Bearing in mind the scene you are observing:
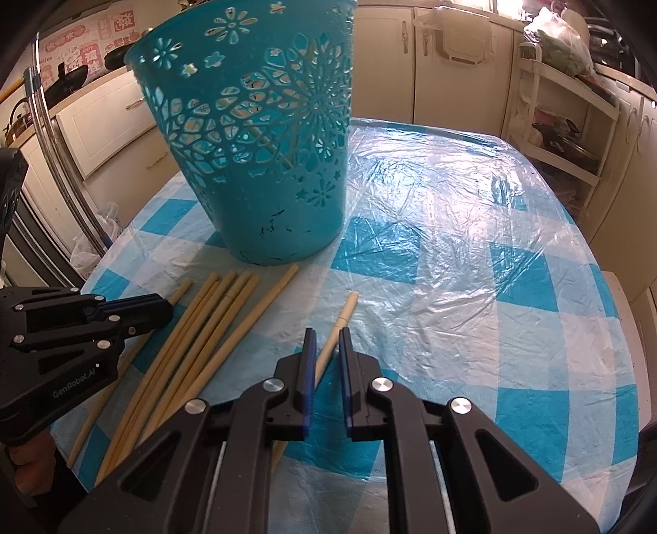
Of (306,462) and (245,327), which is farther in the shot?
(245,327)

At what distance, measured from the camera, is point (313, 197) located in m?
0.138

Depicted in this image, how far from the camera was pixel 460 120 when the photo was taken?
74.4 cm

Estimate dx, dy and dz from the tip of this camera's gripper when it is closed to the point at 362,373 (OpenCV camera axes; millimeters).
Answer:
(11, 0, -41)

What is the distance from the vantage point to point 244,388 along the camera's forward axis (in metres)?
0.116

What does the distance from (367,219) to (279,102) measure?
0.119 metres

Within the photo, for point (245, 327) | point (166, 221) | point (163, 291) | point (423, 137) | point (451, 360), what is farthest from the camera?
point (423, 137)

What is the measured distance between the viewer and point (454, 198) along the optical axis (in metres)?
0.201

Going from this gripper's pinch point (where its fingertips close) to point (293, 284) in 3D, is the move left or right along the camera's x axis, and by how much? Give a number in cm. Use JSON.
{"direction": "left", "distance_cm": 2.3}

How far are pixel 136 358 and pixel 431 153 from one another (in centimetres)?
34.5

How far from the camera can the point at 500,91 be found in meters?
0.570

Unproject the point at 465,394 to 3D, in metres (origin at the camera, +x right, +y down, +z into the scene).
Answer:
(0.068, 0.060, 0.102)

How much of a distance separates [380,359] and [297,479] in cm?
7.3

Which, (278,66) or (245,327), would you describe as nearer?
(278,66)

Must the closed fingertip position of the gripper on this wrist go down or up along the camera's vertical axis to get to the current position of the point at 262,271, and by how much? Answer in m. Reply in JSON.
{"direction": "up", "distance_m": 0.039}

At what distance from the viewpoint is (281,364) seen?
3.69 inches

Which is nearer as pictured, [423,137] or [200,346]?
[200,346]

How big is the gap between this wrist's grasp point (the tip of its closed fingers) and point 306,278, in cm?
4.9

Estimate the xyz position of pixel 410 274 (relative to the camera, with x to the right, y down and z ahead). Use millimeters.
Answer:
(52, -1, 154)

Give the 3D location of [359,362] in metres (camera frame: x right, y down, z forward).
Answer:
(0.012, 0.034, 0.095)

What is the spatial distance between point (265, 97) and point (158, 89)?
2.07 inches

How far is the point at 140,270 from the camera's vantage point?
0.180 metres

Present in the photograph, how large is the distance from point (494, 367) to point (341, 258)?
0.386ft

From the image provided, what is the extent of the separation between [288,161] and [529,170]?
316 mm

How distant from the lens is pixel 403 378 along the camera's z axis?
0.372 feet

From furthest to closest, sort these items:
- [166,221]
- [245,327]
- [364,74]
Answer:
[364,74] → [166,221] → [245,327]

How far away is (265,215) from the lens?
133 millimetres
